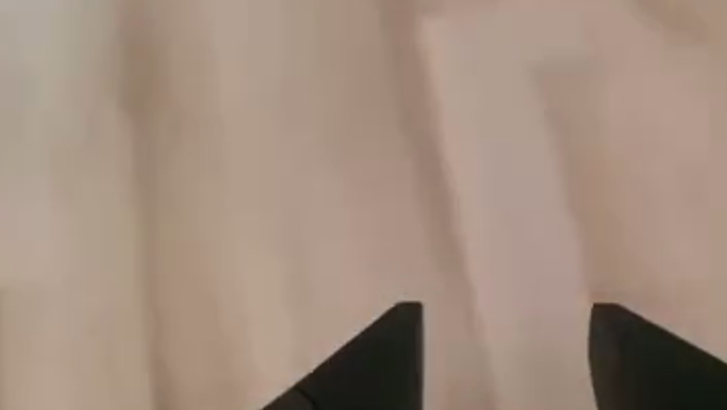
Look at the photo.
Query: From where this photo was taken, how far away is the point at (x=612, y=169)?
[A] 493 mm [B] 258 mm
Result: [B] 258 mm
Query: So how far away from us is the point at (x=169, y=295) in this picture?
[A] 292 mm [B] 176 mm
Result: [A] 292 mm
Query: Estimate the distance between the camera and the point at (x=555, y=408).
[A] 461 mm [B] 242 mm
Result: [B] 242 mm
Query: The point at (x=513, y=79) is less than 600 mm from camera, true?
[A] No [B] Yes
Result: [B] Yes
Query: So how far away from us is the point at (x=423, y=89) in this picture?
[A] 151 mm [B] 543 mm [C] 286 mm
Result: [C] 286 mm
Query: How far away from the viewer does the point at (x=643, y=79) sit?
[A] 169 mm [B] 411 mm [C] 264 mm
Result: [C] 264 mm
Query: please estimate depth for the point at (x=318, y=155)
[A] 291 mm [B] 160 mm
Result: [A] 291 mm
